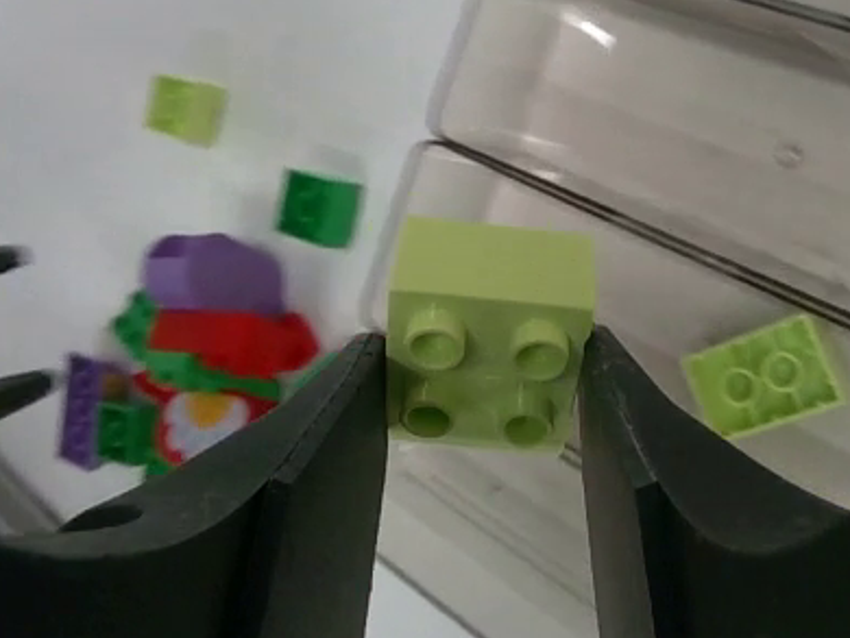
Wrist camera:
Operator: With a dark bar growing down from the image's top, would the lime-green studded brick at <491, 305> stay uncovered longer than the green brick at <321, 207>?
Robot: yes
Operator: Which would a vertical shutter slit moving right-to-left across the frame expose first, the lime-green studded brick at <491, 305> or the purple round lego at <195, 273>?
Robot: the lime-green studded brick
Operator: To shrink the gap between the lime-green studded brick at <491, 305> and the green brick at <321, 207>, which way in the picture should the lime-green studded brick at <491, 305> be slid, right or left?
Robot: left
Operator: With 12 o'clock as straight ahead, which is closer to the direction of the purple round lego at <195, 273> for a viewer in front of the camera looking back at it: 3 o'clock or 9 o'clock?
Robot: 3 o'clock
